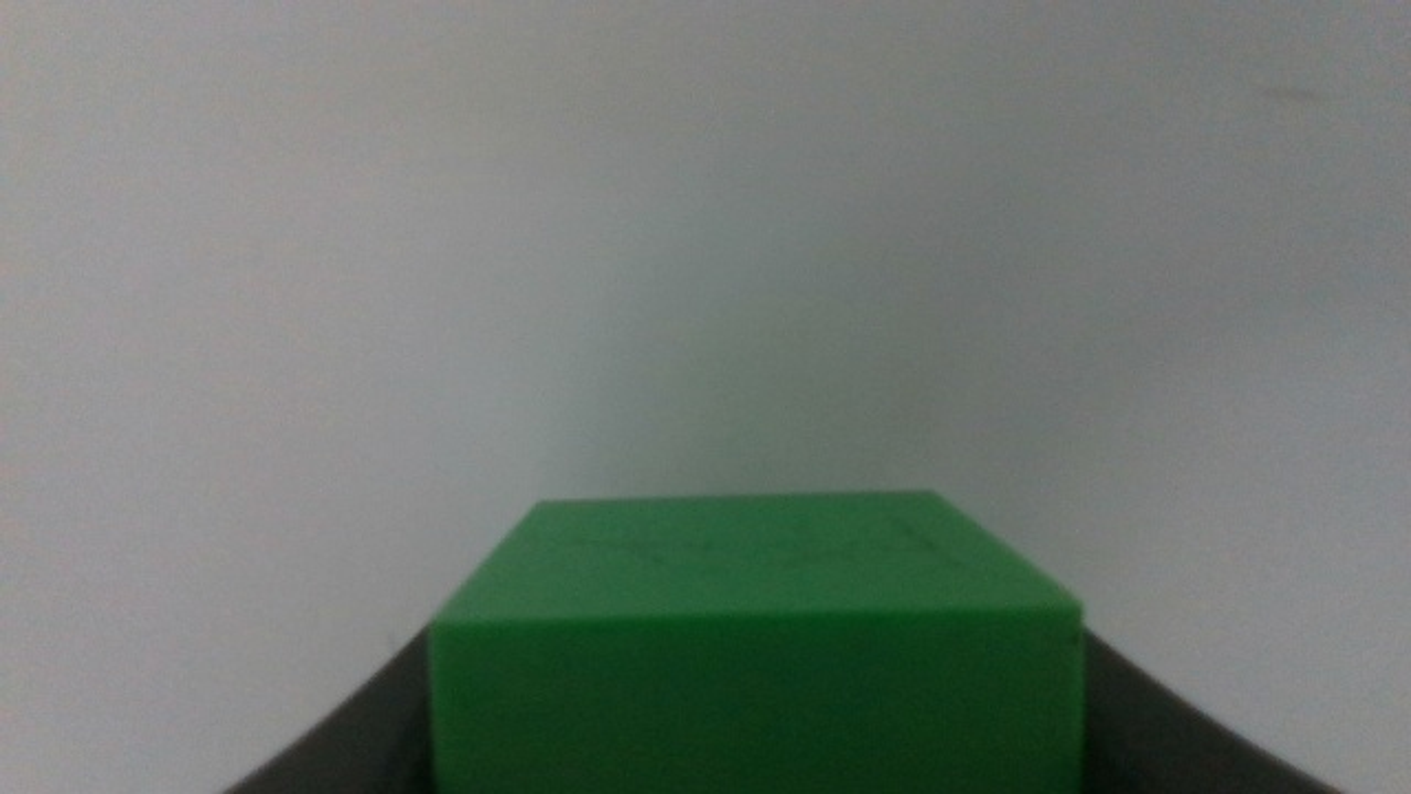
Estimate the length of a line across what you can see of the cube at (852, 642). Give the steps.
True size ~ 5.7 cm
Edges: (431, 642), (1083, 642)
Size in the image = 1083 - 431 = 652 px
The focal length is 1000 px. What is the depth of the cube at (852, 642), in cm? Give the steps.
Depth = focal length * true size / size in the image = 1000 * 5.7 / 652 = 8.7 cm
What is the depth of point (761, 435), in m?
0.156
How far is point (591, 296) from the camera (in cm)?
15.1
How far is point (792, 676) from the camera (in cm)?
8.6
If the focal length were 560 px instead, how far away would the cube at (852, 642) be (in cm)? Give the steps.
Depth = focal length * true size / size in the image = 560 * 5.7 / 652 = 4.9 cm
